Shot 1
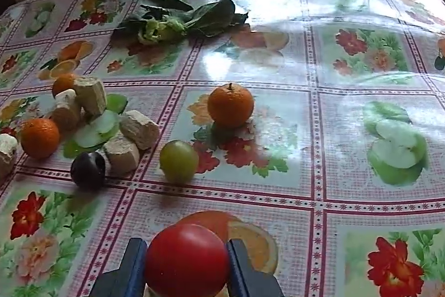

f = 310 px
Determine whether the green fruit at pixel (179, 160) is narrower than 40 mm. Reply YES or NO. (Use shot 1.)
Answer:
YES
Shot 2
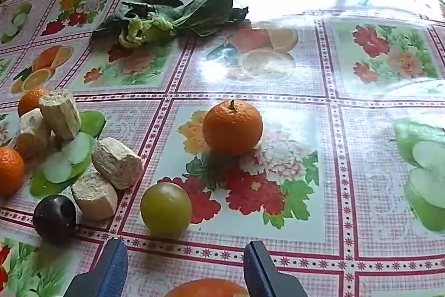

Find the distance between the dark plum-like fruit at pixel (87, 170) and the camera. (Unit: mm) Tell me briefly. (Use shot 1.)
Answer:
Approximately 209 mm.
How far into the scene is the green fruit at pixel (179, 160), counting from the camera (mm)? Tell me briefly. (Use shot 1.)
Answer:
It's about 197 mm away.
